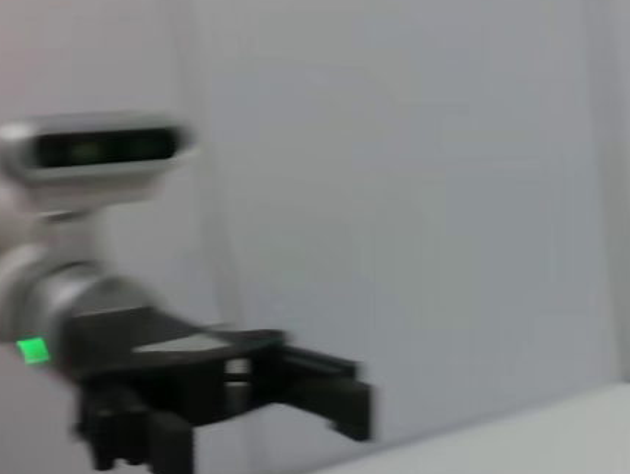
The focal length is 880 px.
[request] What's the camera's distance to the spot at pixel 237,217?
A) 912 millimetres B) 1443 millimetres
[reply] A
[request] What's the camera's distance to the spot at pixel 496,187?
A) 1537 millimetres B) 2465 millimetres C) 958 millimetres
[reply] C
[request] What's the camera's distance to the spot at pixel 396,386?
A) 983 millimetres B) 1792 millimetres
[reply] A
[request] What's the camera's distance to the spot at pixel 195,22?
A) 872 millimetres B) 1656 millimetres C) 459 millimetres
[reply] A
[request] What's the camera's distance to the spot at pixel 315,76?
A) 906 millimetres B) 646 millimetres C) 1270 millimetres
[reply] A
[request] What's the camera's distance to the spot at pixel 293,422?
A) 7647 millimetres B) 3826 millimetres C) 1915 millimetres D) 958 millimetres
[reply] D
